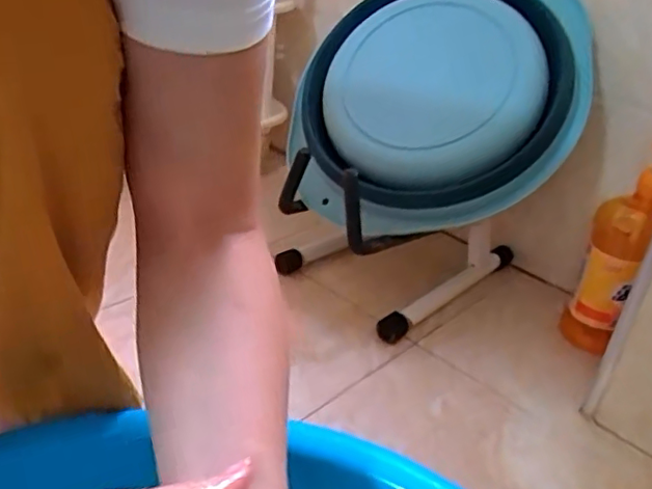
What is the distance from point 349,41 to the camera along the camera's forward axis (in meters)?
0.81

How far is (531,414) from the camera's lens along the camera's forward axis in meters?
0.67

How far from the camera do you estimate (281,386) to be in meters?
0.32

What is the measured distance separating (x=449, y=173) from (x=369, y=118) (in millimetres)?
130

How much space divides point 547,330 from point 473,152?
281 mm

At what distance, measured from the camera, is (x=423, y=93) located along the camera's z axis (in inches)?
29.71

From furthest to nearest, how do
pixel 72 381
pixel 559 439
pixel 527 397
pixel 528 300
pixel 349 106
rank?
pixel 528 300 > pixel 349 106 > pixel 527 397 > pixel 559 439 > pixel 72 381

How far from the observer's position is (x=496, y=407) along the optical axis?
68.3 cm

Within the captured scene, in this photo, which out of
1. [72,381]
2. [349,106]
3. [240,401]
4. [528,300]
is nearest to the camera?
[240,401]

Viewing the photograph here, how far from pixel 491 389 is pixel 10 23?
2.044 ft

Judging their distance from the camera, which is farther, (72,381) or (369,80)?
(369,80)

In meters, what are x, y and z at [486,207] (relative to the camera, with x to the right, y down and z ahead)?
(0.181, -0.042, 0.688)

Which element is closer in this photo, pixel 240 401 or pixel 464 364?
pixel 240 401

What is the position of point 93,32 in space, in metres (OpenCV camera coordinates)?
(-0.089, -0.081, 0.241)

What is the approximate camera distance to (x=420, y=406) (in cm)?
67.4

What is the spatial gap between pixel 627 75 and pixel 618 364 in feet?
1.18

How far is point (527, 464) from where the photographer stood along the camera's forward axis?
0.61 m

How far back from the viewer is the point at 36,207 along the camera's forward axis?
27.0cm

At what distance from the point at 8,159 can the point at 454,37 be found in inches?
25.01

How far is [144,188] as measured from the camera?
32.2cm

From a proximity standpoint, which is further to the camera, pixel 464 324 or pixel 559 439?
pixel 464 324

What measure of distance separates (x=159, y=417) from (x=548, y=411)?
0.51 metres

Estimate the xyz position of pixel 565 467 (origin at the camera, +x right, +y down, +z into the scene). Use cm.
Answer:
(23.8, 22.2, 60.1)
